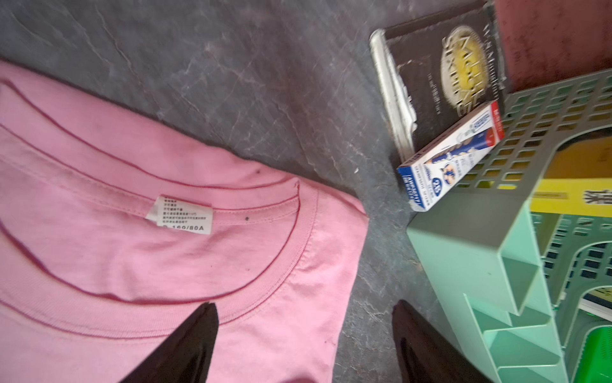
For alignment with the dark book seen at 447,82, is a rightward move of the end effector required?
Answer:
Yes.
Is the small blue-and-white box seen at 453,156 or the organizer seen at 516,264 nearer my end effector?
Answer:
The small blue-and-white box.
Compute the distance along the gripper's forward axis from the finger tips to the pink tee seen at 158,251. Answer in cm.
Answer:
4.0 centimetres.
Measure the sideways offset of the pink tee seen at 158,251 from the jaws. Answer in cm.
Answer:
Left 8.9 centimetres.
